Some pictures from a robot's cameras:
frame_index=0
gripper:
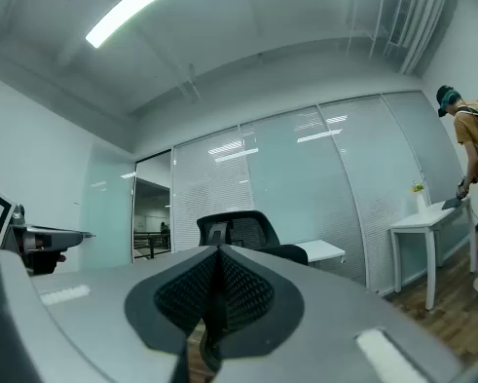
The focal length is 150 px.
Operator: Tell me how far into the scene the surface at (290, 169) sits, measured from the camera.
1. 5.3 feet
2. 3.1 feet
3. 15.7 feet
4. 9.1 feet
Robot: 1
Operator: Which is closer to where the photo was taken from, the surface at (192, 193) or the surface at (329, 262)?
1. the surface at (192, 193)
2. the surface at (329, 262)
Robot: 2
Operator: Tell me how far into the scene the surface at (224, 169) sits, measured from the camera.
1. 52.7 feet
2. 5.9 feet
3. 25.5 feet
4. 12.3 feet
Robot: 2
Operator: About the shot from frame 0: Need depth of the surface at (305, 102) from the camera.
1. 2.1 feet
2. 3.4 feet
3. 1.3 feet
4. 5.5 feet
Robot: 4
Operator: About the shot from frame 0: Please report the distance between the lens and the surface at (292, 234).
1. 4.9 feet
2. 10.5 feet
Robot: 1
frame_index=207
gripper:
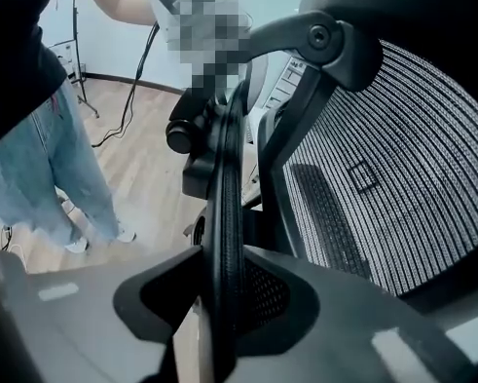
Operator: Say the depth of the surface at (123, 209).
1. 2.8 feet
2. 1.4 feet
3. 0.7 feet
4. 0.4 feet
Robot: 1
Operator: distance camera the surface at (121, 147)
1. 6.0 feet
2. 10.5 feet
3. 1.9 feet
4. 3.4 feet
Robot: 4
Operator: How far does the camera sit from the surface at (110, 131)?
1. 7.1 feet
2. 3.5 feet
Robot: 2
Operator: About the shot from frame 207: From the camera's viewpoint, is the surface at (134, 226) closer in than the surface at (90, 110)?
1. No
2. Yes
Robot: 2
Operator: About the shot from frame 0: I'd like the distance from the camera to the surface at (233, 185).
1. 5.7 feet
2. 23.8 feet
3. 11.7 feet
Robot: 1
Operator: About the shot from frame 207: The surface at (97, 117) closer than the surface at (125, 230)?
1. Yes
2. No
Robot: 2
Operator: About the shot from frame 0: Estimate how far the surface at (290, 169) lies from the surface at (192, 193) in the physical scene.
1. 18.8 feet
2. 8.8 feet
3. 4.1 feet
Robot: 3
